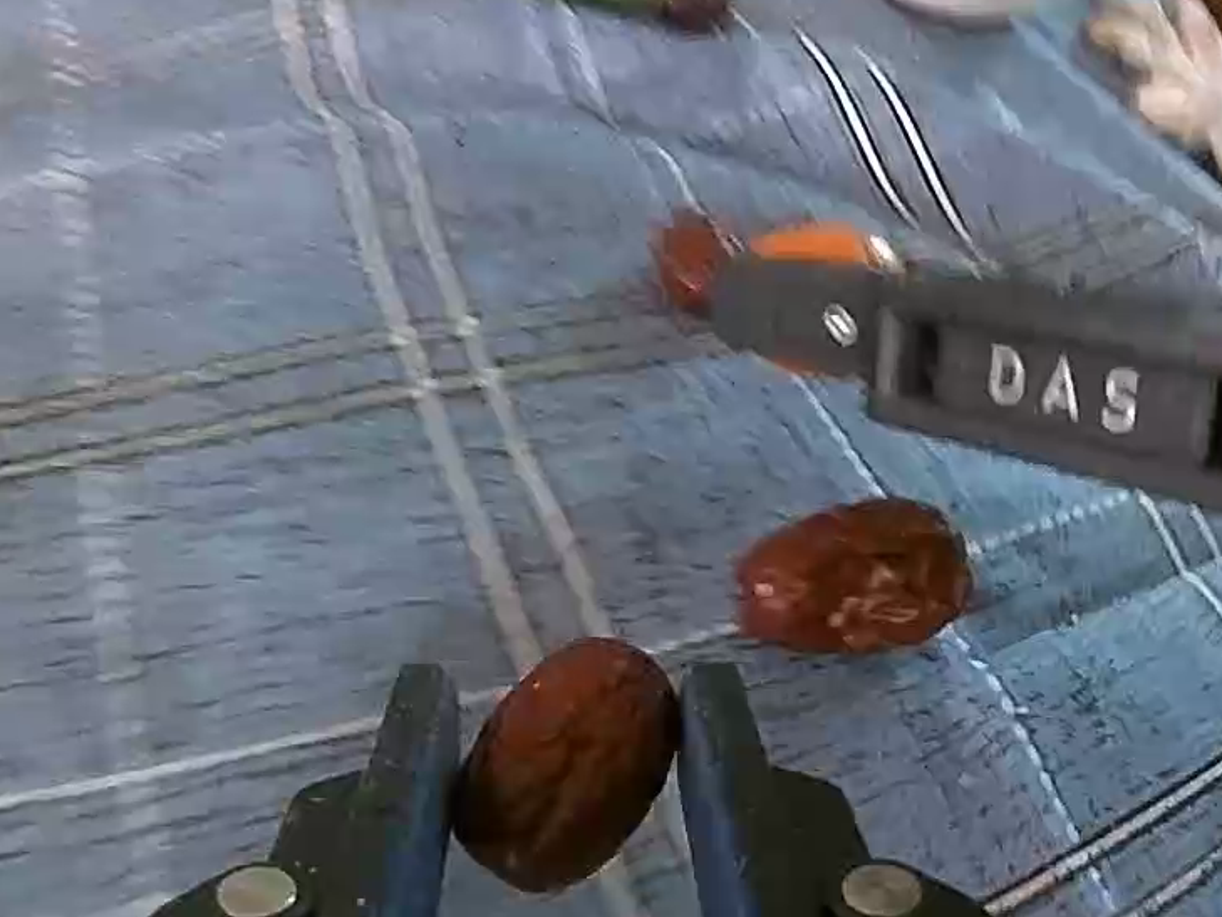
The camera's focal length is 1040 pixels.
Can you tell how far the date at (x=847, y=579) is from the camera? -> 7in
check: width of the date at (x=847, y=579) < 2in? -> yes
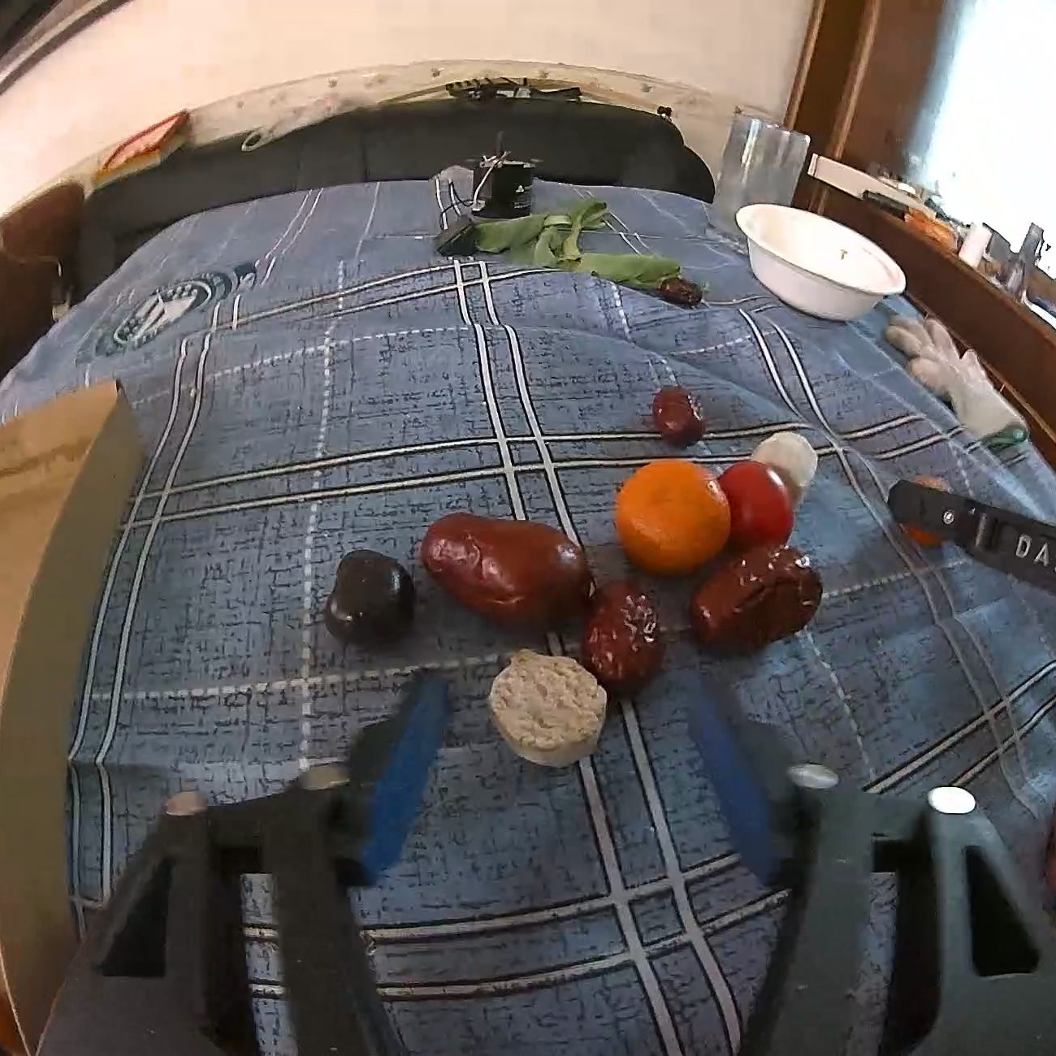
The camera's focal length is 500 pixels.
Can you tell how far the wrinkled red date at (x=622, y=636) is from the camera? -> 5in
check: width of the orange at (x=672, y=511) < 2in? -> yes
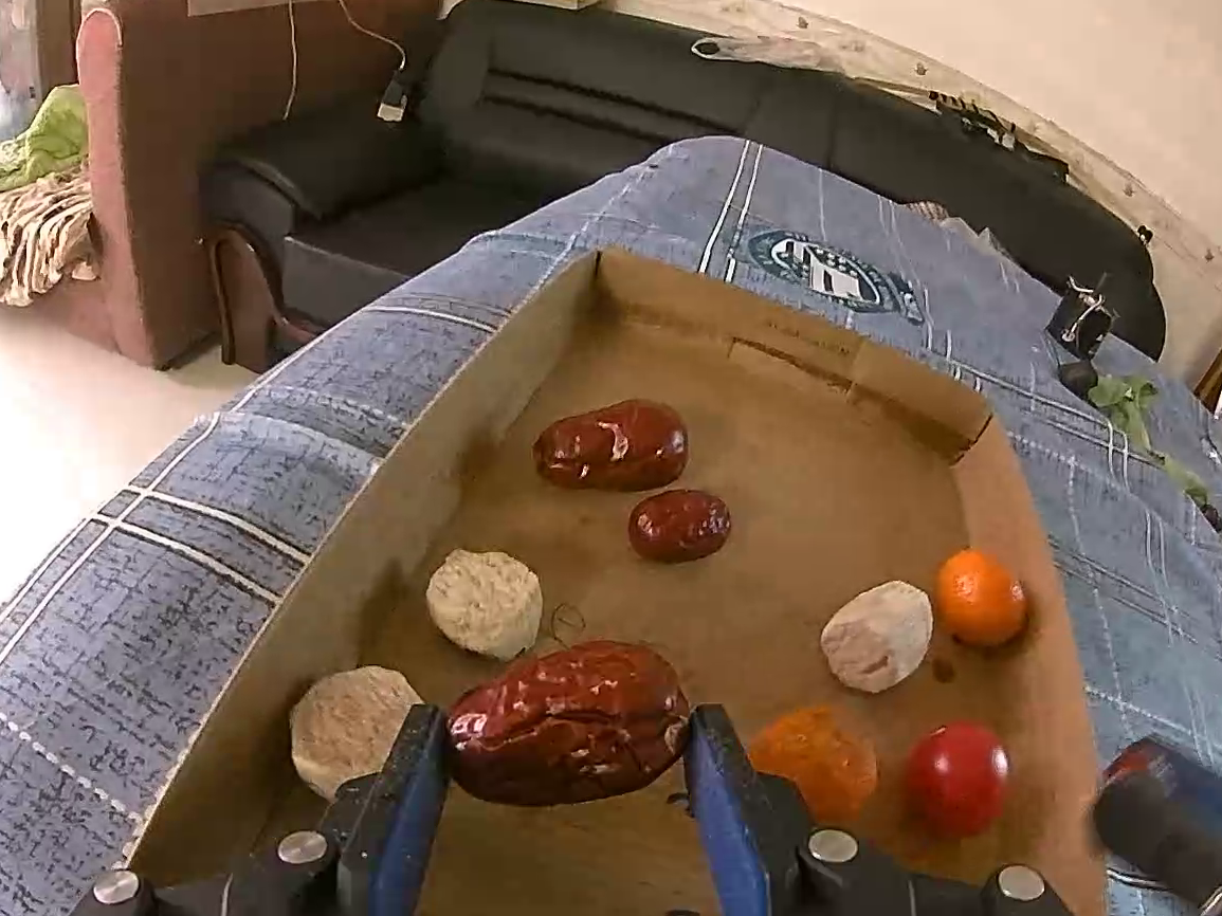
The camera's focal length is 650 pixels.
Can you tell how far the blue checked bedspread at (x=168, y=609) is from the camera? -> 6in
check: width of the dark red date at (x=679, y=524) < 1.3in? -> yes
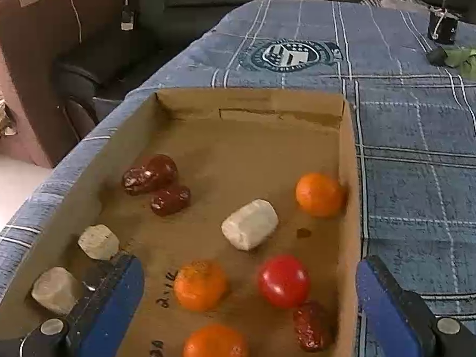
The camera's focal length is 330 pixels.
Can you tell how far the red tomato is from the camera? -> 7in
